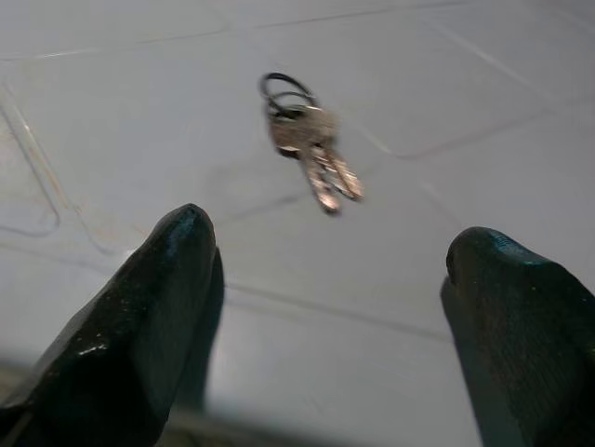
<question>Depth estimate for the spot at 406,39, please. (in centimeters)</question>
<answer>approximately 20.1 cm</answer>
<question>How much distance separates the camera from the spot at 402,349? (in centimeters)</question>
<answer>approximately 9.5 cm</answer>
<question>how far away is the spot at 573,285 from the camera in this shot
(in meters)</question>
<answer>approximately 0.066 m</answer>
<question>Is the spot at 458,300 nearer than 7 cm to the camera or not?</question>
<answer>nope</answer>
